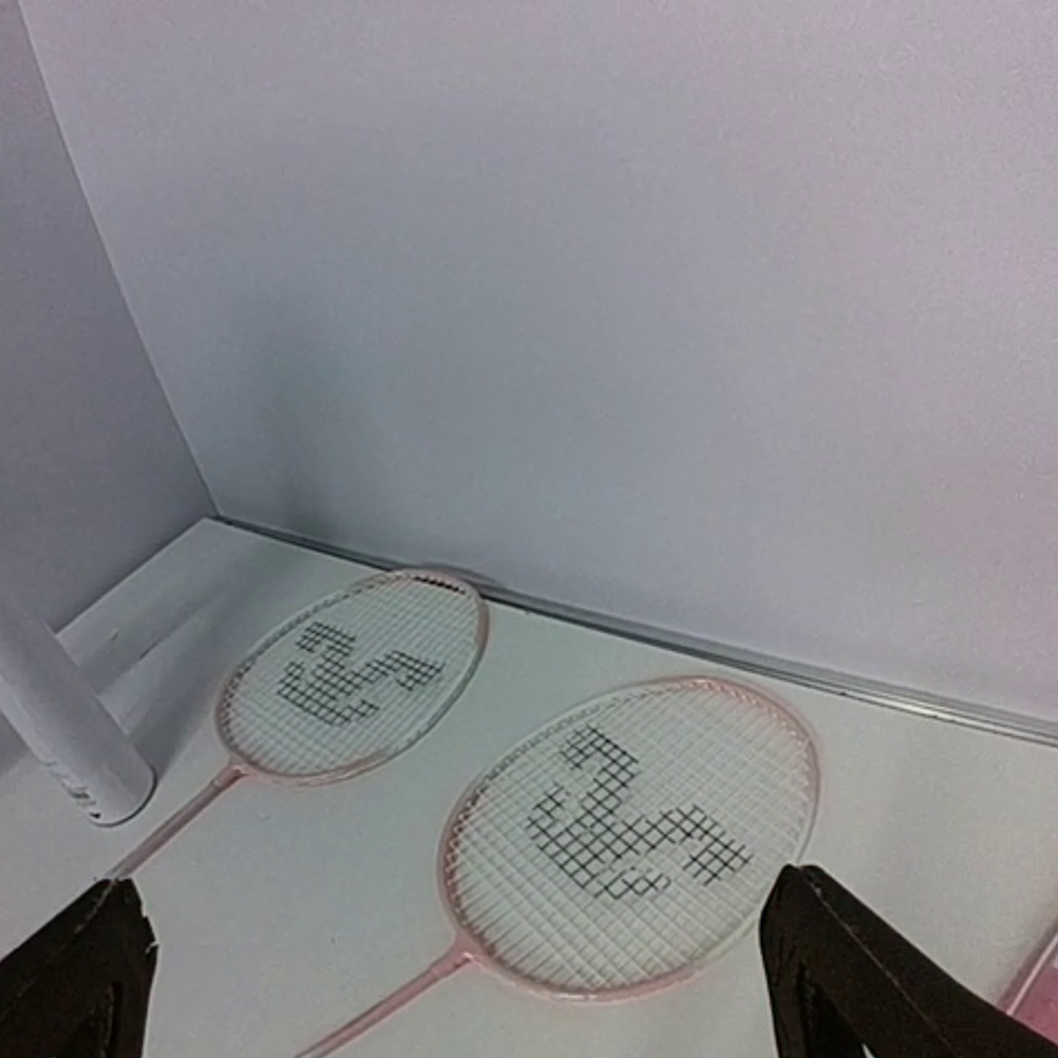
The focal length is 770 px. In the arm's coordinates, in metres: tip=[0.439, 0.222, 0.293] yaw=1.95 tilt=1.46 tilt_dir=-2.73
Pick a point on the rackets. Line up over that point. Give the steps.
Rackets: at (622, 837)
Where the gripper would land: below the image
Gap right in the image ~ 0.029 m
Gap up in the image ~ 0.204 m
Image right, in the arm's axes = (cos(yaw), sin(yaw)) = (cos(1.95), sin(1.95)) = (-0.370, 0.929)
Image up, in the arm's axes = (-sin(yaw), cos(yaw)) = (-0.929, -0.370)
Move = gap right * image right + gap up * image up = 0.029 * (-0.370, 0.929) + 0.204 * (-0.929, -0.370) = (-0.200, -0.049) m
Goal = tip + move = (0.439, 0.222) + (-0.200, -0.049) = (0.239, 0.173) m
Length of the move = sqrt((-0.200)**2 + (-0.049)**2) = 0.206 m
Lined up already (within 0.02 m)? 0.206 >= 0.02, so no
